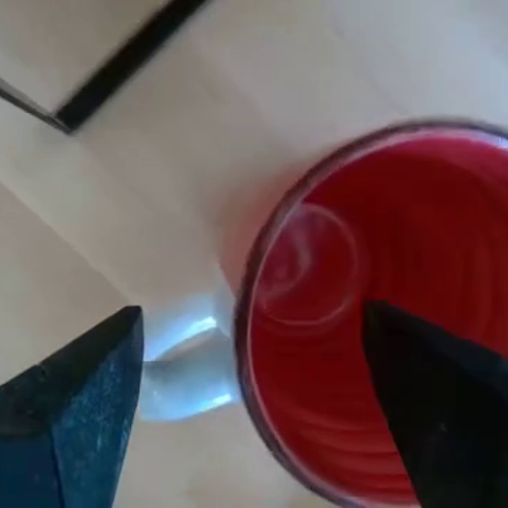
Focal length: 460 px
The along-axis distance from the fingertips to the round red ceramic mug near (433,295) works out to 58 mm.
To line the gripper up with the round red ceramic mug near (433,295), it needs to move 73 mm right.
